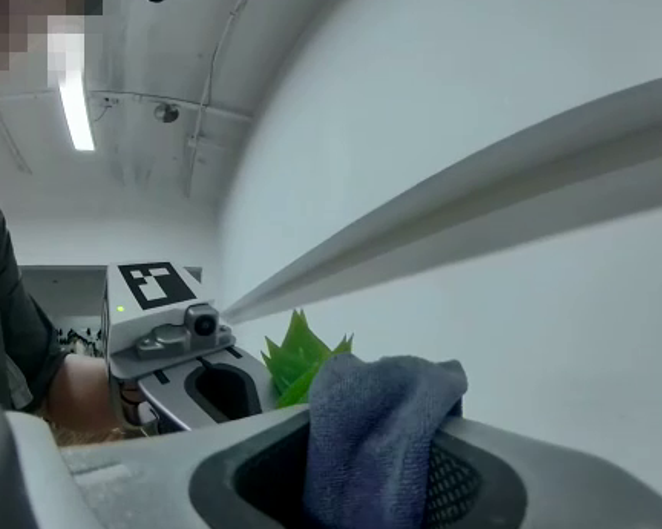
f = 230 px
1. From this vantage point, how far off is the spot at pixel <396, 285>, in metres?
0.696 m
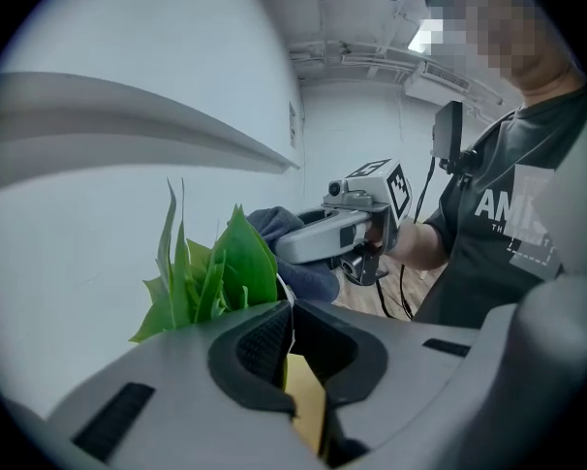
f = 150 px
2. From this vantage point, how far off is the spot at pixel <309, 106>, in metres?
2.029 m
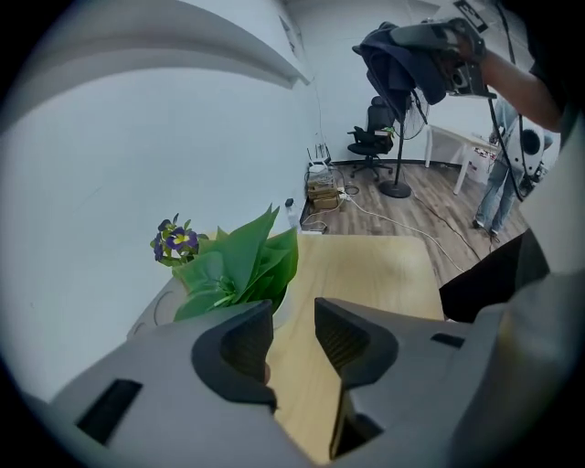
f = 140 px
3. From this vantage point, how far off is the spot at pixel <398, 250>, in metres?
0.235 m
